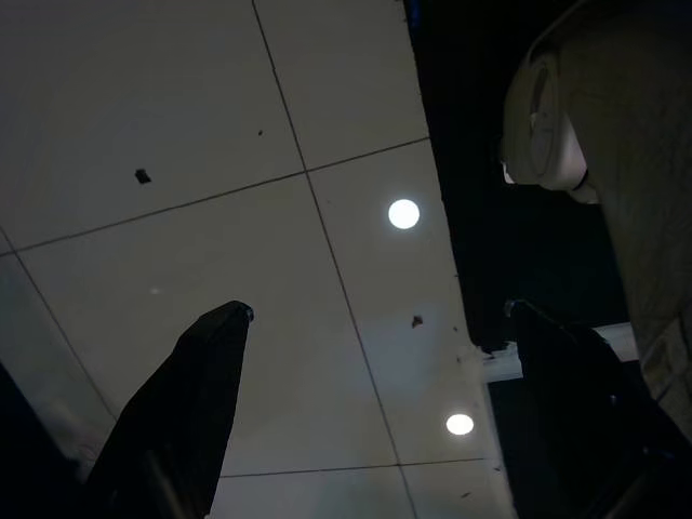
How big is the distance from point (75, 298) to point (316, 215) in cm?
55.1

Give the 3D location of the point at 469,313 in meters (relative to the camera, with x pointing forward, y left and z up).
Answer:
(0.751, -0.203, -0.094)

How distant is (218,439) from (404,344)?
737 millimetres

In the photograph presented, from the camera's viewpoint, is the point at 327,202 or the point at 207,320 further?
the point at 327,202

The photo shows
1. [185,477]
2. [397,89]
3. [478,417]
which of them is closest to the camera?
[185,477]

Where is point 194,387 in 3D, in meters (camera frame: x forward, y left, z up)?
(0.076, 0.027, -0.022)

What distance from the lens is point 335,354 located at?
2.738ft

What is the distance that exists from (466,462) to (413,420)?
139 millimetres

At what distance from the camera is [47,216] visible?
85.1 cm

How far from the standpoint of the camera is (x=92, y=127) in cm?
79.1

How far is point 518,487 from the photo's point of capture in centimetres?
86.0

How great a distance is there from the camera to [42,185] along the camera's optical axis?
0.83 metres

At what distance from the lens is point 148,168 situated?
2.564 feet

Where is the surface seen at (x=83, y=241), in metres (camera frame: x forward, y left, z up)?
(0.852, 0.517, 0.031)

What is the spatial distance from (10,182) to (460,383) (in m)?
0.93

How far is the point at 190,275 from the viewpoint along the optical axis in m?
0.83

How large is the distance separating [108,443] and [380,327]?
2.438 feet

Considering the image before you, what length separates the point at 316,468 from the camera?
3.109ft

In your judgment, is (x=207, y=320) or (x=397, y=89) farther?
(x=397, y=89)

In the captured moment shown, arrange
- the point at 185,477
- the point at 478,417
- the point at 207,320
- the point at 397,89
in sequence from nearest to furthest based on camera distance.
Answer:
the point at 185,477
the point at 207,320
the point at 397,89
the point at 478,417

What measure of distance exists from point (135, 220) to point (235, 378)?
2.687ft

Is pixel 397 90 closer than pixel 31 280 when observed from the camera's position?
Yes

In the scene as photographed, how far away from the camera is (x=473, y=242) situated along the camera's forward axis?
0.70 m
